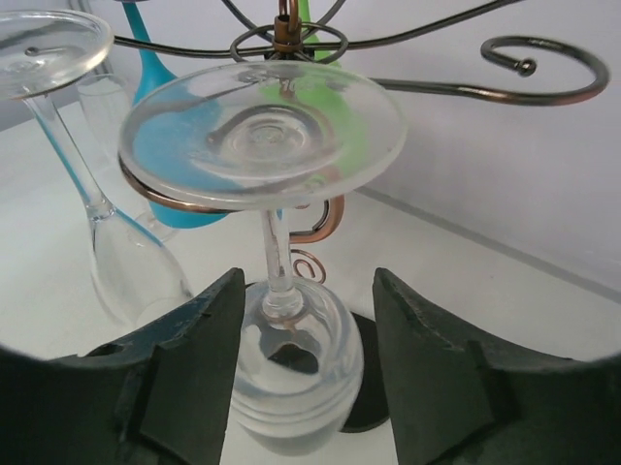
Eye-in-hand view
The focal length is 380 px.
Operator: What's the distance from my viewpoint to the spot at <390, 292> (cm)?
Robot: 11.7
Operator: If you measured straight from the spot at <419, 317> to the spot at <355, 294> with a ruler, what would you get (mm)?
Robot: 379
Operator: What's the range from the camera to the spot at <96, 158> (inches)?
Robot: 25.9
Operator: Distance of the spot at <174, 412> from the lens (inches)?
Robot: 2.9
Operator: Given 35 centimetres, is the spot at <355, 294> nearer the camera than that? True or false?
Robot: False
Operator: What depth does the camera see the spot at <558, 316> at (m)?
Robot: 0.455
